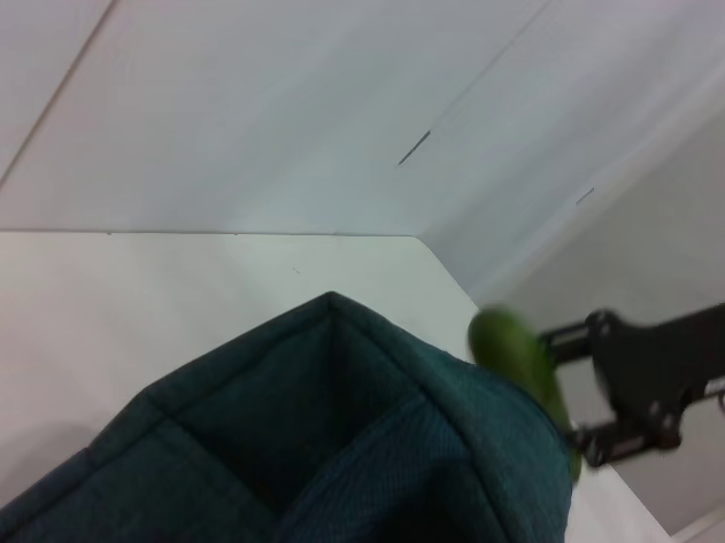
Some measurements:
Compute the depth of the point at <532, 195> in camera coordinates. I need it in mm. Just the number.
1083
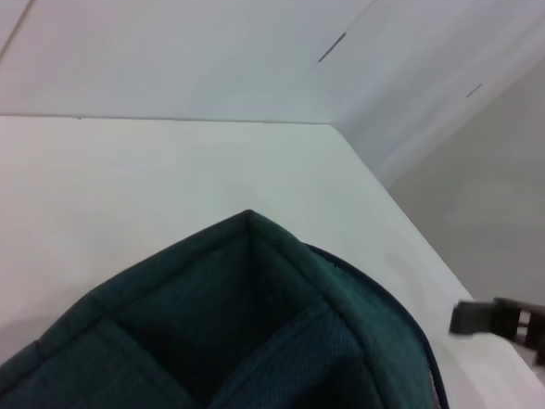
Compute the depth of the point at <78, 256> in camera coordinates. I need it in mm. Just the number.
381
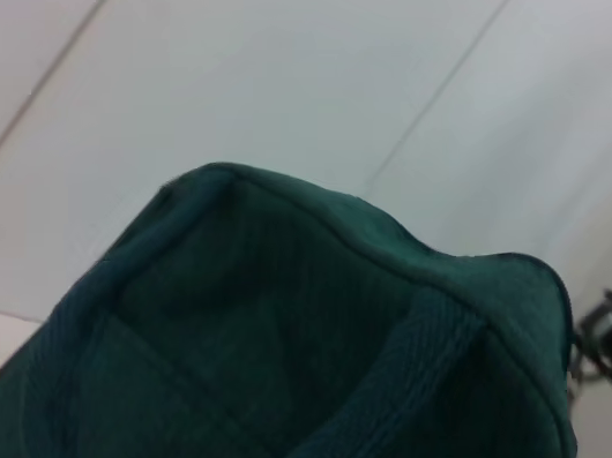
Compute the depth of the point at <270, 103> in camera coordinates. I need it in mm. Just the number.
555
